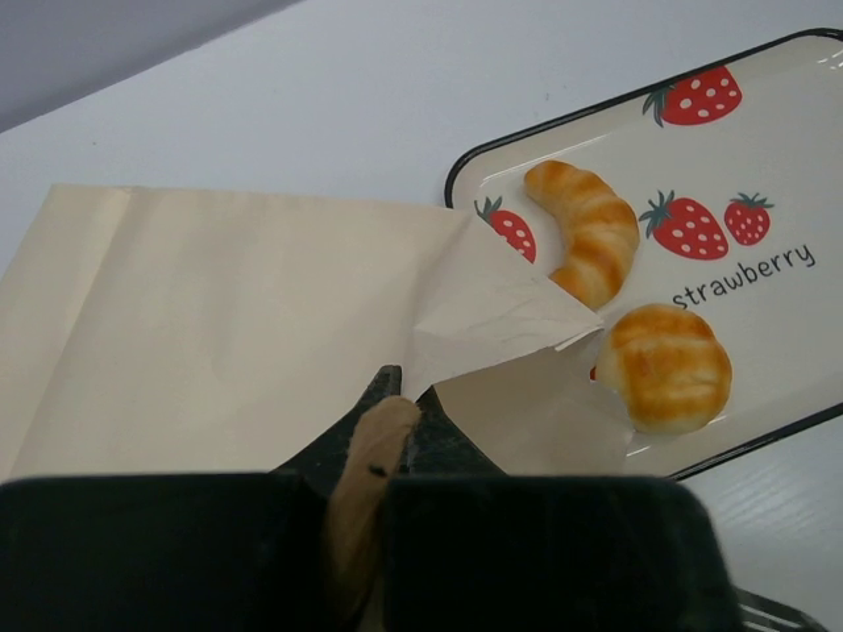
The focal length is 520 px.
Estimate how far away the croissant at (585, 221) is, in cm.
36.1
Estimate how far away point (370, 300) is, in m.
0.35
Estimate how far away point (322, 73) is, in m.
0.43
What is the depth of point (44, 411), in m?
0.34
